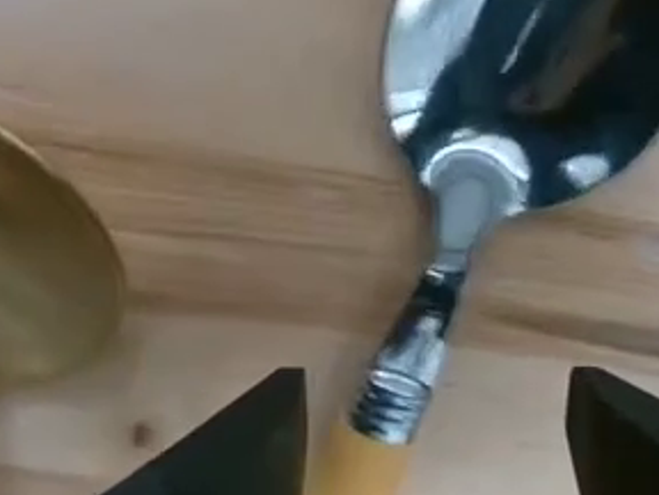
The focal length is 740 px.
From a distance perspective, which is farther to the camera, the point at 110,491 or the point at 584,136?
the point at 584,136

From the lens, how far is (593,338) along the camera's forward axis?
4.66 inches

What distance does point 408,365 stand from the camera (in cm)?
11.3

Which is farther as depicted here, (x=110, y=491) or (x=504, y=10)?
(x=504, y=10)

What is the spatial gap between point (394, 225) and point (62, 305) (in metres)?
0.048

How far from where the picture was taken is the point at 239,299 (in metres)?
0.116

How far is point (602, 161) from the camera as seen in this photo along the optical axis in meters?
0.105

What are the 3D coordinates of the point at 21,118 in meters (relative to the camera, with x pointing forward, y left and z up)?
(0.107, 0.043, 0.018)

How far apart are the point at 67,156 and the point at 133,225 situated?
0.013 metres

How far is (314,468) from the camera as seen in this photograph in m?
0.124

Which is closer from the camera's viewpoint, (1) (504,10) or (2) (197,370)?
(1) (504,10)

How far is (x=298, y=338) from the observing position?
0.118 meters

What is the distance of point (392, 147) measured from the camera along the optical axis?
0.109 metres

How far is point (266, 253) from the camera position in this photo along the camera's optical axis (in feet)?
0.373

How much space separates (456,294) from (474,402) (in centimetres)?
2.2

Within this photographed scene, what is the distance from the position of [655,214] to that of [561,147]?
21 millimetres

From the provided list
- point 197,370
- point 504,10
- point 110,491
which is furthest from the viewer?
point 197,370

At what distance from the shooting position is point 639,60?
0.101m

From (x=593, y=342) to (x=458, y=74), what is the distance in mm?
49

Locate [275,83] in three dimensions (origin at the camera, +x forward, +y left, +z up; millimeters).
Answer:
(106, 7, 23)

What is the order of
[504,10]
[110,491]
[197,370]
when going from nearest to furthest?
[110,491] → [504,10] → [197,370]

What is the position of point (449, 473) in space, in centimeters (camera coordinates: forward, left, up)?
(12.6, -2.1, -3.9)
